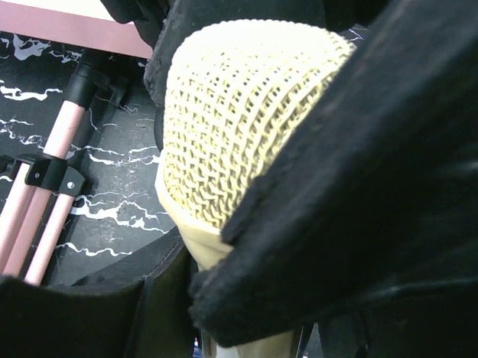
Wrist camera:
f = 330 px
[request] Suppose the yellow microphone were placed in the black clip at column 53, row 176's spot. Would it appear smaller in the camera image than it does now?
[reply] yes
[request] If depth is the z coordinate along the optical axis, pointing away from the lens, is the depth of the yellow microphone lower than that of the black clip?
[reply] yes
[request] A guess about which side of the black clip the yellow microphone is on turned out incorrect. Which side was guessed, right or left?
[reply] left
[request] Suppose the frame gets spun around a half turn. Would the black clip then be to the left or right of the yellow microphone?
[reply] right
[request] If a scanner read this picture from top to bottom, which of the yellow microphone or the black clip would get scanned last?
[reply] the black clip
